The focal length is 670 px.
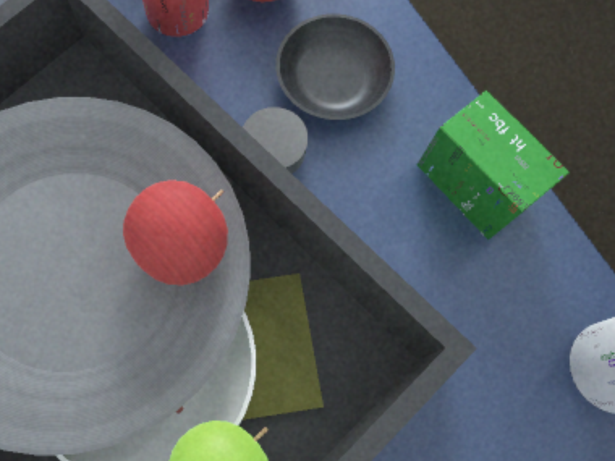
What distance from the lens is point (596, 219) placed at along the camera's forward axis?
1.110 metres

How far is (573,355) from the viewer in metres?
0.496

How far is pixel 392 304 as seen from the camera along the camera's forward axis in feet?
1.454

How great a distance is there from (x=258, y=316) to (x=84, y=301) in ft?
0.409

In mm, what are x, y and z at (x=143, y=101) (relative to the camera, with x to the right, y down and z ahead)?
(-133, -104, 536)

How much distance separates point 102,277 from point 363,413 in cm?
20.6

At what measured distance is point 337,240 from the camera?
0.440 meters

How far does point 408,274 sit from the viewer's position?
515 millimetres

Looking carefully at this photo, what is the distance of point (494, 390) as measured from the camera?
495 millimetres

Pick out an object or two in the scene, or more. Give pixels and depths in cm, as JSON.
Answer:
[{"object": "plate", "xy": [52, 280], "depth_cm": 43.9}]

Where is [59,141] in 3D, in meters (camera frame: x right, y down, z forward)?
(-0.176, -0.063, 0.464)

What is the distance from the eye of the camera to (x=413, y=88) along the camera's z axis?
0.561 m

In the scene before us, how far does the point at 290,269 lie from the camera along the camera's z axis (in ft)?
1.658
